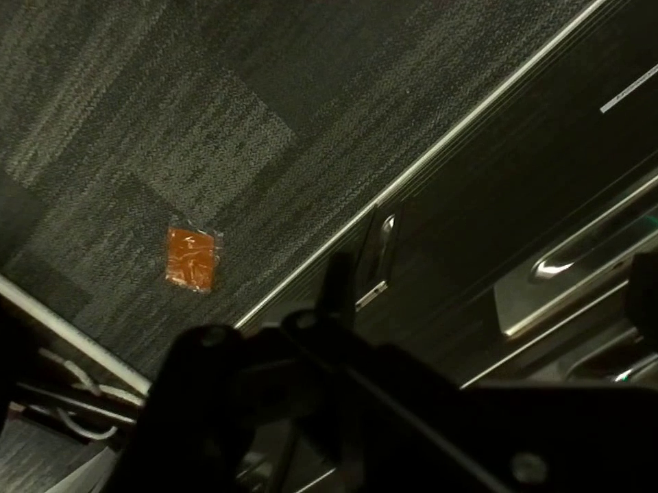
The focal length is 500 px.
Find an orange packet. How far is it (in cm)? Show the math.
Location: (191, 260)
Edges: (166, 256), (216, 263)
Size in pixels = sqrt((216 - 166)^2 + (263 - 256)^2) = 50 px
Real size: about 11.4 cm
Depth = focal length * real size / size in pixels = 500 * 11.4 / 50 = 114.0 cm
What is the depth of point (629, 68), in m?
0.80
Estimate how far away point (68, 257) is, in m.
1.18
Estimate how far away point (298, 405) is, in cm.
11.4
